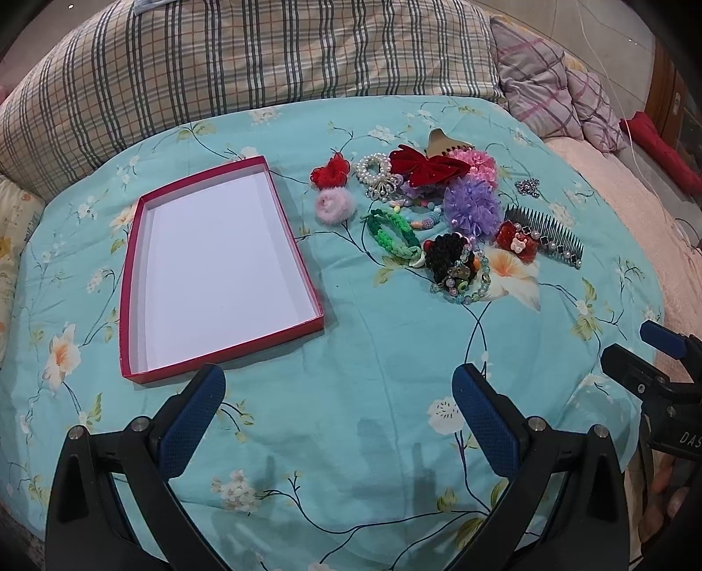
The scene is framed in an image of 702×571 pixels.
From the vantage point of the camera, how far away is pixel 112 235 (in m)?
0.318

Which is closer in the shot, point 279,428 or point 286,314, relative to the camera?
point 279,428

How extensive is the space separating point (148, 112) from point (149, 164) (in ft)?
0.411

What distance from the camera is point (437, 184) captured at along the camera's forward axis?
0.284 m

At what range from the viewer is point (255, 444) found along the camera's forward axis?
0.188 metres

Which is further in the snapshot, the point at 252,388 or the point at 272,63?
the point at 272,63

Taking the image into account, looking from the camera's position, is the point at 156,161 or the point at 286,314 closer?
the point at 286,314

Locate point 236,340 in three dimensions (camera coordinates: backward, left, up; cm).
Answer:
(-24.5, 9.7, -5.1)

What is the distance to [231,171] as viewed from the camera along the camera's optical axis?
14.32 inches

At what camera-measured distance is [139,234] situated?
30.4 cm

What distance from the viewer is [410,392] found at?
0.625ft

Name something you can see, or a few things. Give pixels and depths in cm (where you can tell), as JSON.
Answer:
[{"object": "black comb", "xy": [546, 237], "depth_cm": 25.0}, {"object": "green braided band", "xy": [393, 235]}, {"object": "purple scrunchie", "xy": [474, 207], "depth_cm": 26.0}, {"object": "plaid bolster", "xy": [246, 66], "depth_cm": 37.0}, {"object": "red bow", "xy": [428, 167], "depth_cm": 30.3}, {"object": "shallow red box", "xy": [132, 281], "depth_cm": 26.2}]

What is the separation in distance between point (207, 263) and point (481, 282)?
30.1 cm

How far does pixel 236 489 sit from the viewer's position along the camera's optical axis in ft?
0.548

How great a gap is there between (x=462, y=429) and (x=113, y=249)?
0.483m

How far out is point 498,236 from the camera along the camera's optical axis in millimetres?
267

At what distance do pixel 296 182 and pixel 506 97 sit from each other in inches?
26.37

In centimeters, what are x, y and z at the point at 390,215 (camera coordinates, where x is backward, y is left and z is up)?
(-29.2, -5.9, 8.1)
